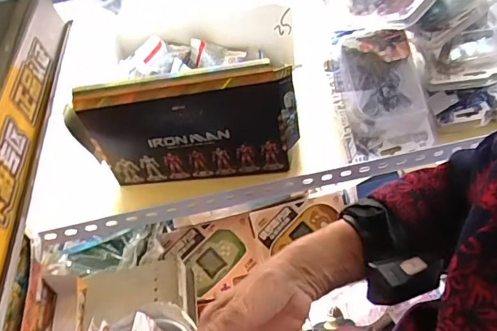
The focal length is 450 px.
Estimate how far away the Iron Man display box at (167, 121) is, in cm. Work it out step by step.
Opposite edges: (71, 135), (296, 103)
Actual size ≈ 28.0 cm
Apparent size = √((296 - 71)² + (135 - 103)²) = 227 px
Distance = focal length × actual size / apparent size = 450 × 28.0 / 227 = 55.5 cm
